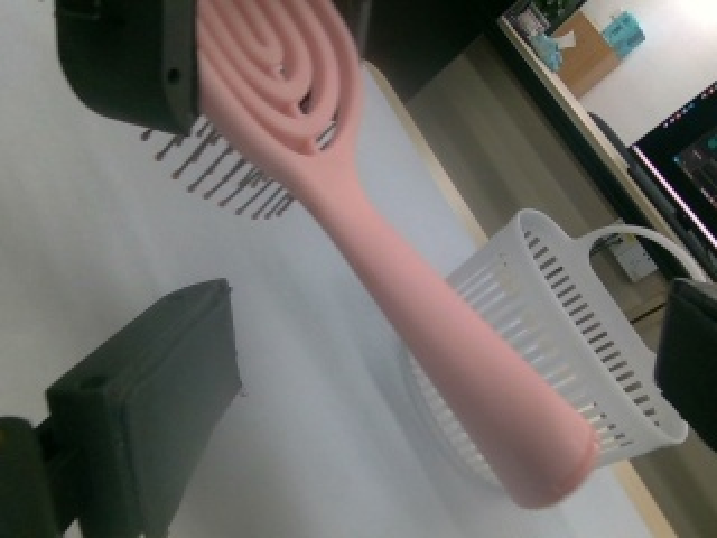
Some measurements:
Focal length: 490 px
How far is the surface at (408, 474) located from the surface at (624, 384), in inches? 5.5 in
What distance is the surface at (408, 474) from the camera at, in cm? 22.4 cm
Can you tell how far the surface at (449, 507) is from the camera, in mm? 229 mm
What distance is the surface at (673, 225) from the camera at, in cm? 144.5 cm
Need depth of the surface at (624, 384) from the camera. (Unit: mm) 268 mm
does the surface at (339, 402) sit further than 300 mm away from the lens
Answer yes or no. No
